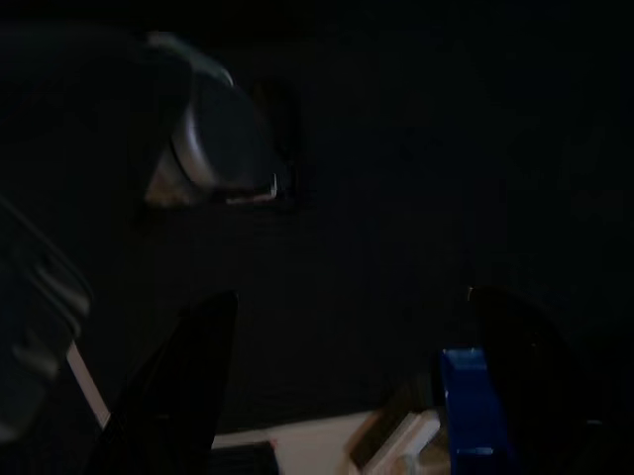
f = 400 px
Note to self: check how much farther the point at <76, 284> is from the camera than the point at <158, 361>. Answer: Estimated 5.1 cm.
Which is nearer in depth, the point at <497, 275> or the point at <41, 289>? Answer: the point at <41, 289>
Report the depth value at the point at <345, 327>. Answer: The camera is 65.0 cm from the point at <345, 327>.
